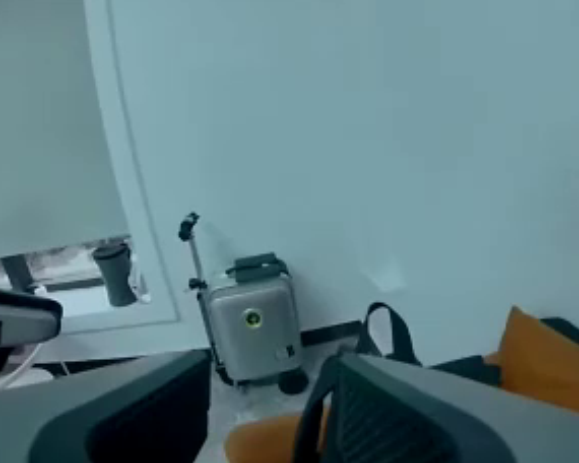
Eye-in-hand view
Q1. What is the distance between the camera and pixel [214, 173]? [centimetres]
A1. Around 123.5cm.

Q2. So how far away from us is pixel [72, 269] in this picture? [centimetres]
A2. About 166.0cm.

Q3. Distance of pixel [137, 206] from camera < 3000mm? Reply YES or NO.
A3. YES

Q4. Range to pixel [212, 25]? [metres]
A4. That's 1.054m.

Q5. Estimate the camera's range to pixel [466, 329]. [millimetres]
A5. Maybe 868mm.

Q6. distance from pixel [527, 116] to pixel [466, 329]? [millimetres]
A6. Roughly 647mm in a straight line.

